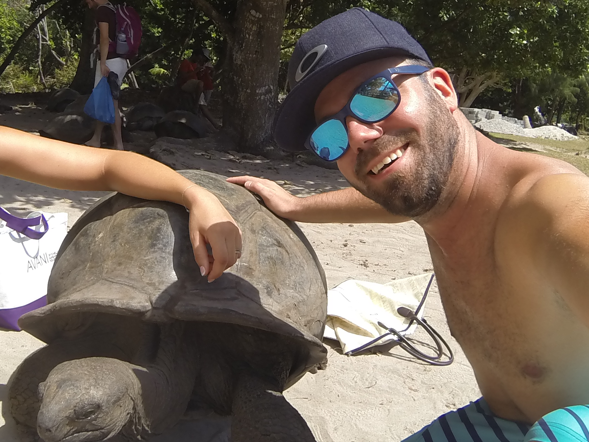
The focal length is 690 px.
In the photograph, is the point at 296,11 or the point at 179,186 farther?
the point at 296,11

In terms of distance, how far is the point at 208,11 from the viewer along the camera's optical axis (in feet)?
31.3

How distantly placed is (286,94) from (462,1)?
17.9m

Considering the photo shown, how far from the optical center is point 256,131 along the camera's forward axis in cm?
929

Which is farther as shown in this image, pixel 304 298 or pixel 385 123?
pixel 304 298

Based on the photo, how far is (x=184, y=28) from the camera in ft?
57.9

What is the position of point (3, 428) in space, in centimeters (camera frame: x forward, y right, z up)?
(242, -103, -73)

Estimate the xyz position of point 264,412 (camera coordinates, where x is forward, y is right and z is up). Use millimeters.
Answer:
(2187, -100, -582)

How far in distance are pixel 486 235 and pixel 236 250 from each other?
757 millimetres

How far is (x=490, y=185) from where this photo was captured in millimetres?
1786

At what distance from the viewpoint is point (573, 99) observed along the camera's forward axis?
44.0 m

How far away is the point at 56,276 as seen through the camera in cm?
249

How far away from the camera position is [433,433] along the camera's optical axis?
2.05 meters

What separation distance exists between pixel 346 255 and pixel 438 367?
1.80 metres

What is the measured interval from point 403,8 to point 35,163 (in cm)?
1616

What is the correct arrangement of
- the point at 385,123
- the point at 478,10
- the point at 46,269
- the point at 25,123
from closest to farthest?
1. the point at 385,123
2. the point at 46,269
3. the point at 25,123
4. the point at 478,10

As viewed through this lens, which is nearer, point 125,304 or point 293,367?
point 125,304

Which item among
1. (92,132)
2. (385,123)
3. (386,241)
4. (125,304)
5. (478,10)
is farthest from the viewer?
(478,10)

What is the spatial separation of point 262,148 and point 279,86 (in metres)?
6.68

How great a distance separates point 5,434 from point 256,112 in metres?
7.26

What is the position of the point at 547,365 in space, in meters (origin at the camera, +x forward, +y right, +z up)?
(1.84, 0.63, -0.35)

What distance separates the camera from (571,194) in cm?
149

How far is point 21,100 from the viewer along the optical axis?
12.9 m
